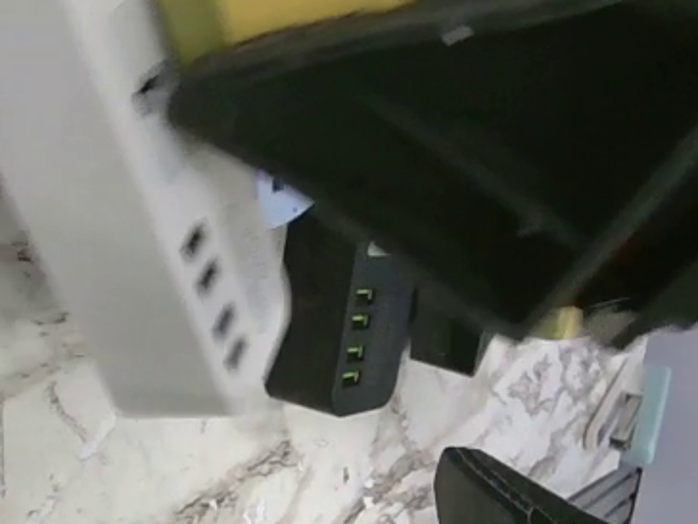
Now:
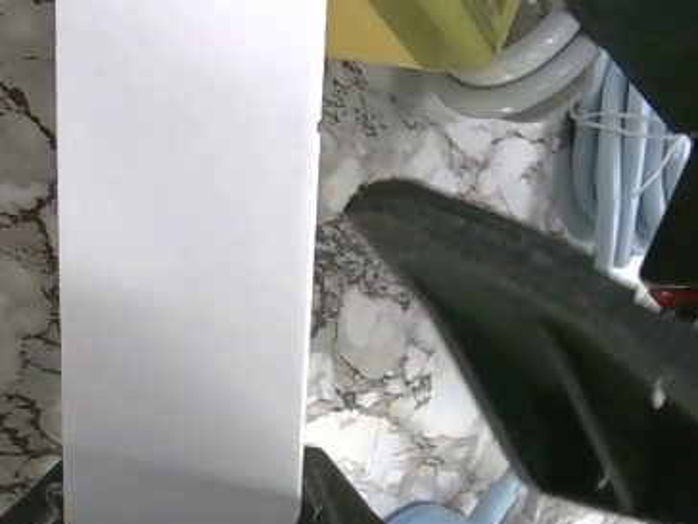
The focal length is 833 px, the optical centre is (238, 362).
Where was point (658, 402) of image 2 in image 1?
moved
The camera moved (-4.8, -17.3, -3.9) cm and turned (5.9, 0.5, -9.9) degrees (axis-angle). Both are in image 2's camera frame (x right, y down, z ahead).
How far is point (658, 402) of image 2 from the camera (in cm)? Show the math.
In image 1: it moved, so can't triangulate
Depth by eye ≈ 14.2 cm
